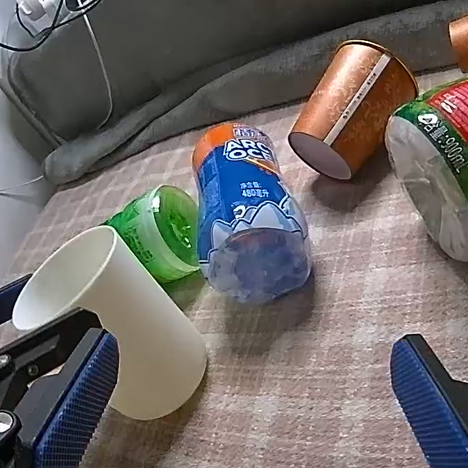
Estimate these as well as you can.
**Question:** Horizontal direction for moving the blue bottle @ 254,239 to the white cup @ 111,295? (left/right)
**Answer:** left

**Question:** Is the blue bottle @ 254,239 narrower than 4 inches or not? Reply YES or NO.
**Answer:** YES

